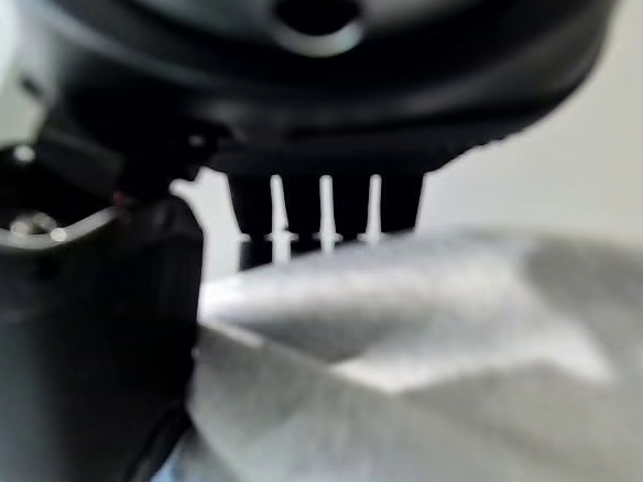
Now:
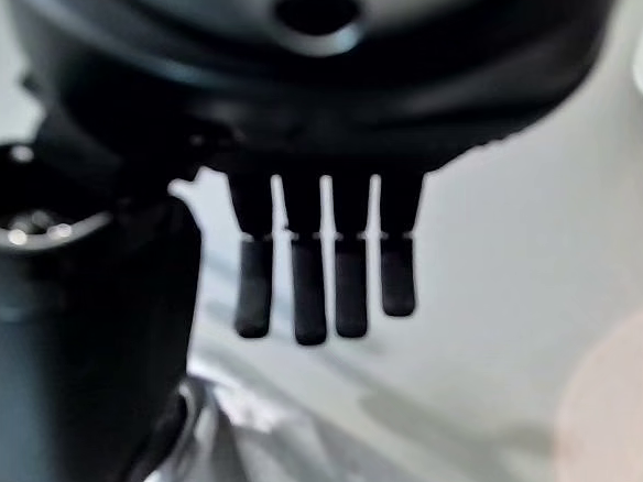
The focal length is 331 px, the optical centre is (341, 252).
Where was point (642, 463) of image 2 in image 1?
out of view
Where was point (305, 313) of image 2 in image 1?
moved
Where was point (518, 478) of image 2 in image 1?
out of view
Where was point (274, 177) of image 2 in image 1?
on the gripper
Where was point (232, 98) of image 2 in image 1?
on the gripper
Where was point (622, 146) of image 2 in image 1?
out of view
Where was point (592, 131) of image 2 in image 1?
out of view
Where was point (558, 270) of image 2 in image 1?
out of view
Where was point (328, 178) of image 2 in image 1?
on the gripper
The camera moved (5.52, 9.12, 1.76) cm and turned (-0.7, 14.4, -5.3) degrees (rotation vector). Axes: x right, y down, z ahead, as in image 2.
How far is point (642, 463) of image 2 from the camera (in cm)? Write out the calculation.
Match in image 1: out of view, so can't triangulate
Depth ≈ 37.0 cm
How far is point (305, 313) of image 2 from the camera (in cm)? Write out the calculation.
Match in image 1: it moved, so can't triangulate
Depth ≈ 12.4 cm
